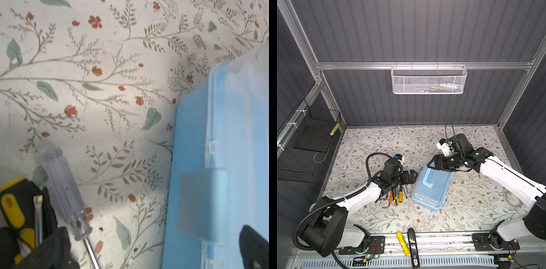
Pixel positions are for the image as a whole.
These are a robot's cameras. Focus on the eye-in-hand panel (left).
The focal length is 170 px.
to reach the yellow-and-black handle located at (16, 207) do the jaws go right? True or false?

False

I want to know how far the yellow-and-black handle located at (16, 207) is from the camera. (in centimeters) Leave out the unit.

11.8

